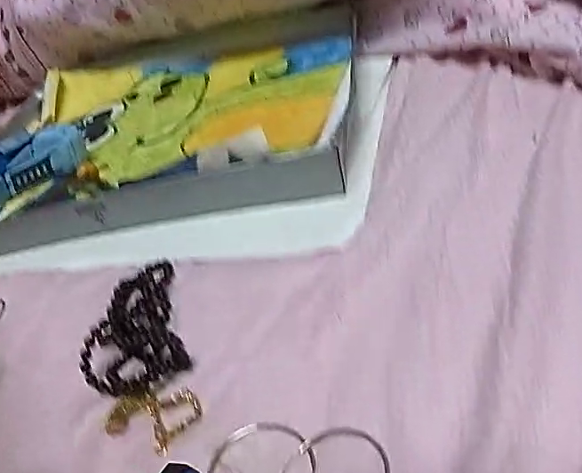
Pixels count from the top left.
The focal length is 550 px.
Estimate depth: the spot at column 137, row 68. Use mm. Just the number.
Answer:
534
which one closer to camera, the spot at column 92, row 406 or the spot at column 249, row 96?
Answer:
spot at column 92, row 406
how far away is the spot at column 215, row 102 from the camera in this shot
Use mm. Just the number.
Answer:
453
